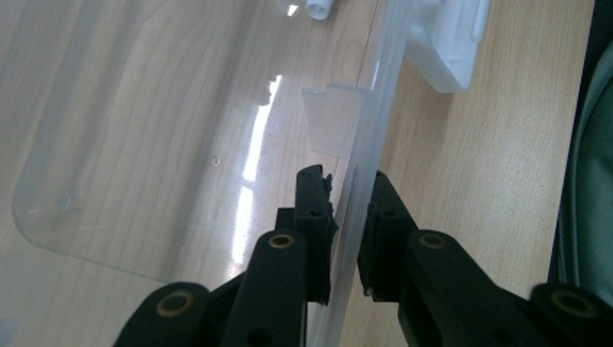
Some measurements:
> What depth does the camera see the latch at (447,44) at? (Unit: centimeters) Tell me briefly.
The latch at (447,44) sits 12.8 cm from the camera.
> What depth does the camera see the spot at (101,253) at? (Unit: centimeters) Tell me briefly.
The spot at (101,253) sits 18.0 cm from the camera.
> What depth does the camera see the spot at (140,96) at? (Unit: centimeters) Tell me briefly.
The spot at (140,96) sits 19.1 cm from the camera.
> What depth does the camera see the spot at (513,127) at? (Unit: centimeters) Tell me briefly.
The spot at (513,127) sits 18.1 cm from the camera.
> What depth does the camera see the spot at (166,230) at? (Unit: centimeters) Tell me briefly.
The spot at (166,230) sits 18.2 cm from the camera.
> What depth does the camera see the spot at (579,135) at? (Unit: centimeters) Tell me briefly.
The spot at (579,135) sits 18.4 cm from the camera.
